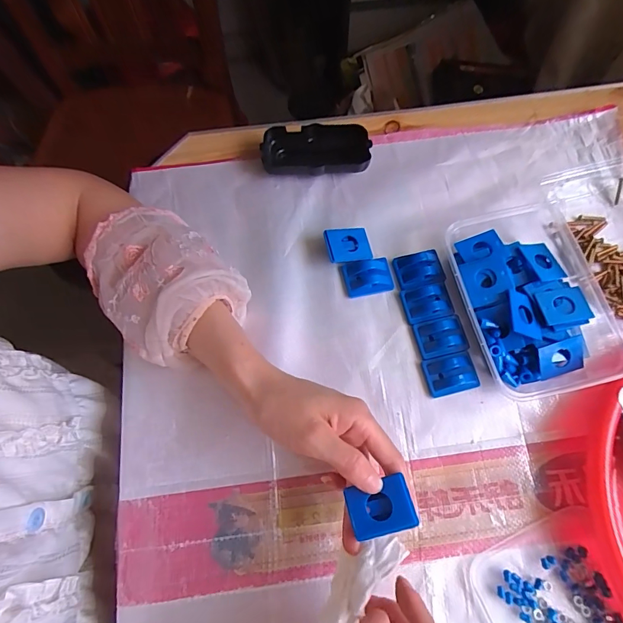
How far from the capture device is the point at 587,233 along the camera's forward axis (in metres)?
0.402

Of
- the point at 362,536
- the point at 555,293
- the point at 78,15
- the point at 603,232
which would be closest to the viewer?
the point at 362,536

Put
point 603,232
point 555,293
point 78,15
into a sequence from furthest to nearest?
1. point 78,15
2. point 603,232
3. point 555,293

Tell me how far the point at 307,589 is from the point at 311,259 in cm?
27.9

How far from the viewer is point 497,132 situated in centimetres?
44.2

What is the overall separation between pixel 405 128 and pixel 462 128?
0.204 feet

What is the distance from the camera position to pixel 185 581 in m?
0.309

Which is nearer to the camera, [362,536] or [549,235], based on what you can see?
[362,536]

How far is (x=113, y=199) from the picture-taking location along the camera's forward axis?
37.1 centimetres

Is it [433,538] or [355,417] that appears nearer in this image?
[355,417]

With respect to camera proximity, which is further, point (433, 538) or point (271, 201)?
point (271, 201)

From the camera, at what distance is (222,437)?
1.134 ft

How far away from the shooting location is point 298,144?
434mm

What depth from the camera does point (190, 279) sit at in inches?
12.10

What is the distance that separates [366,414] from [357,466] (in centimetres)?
3.7

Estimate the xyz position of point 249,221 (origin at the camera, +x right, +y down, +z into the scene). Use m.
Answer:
(-0.065, -0.095, 0.421)

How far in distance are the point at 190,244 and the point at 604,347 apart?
15.15 inches

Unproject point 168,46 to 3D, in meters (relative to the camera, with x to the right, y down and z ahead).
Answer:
(-0.311, -0.576, 0.874)

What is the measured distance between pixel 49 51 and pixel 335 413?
1.038 metres

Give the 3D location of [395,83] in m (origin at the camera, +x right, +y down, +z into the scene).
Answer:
(0.216, -0.584, 1.028)

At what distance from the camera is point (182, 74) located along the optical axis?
922 mm

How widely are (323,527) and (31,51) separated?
1.480 meters

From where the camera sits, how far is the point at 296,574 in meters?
0.311
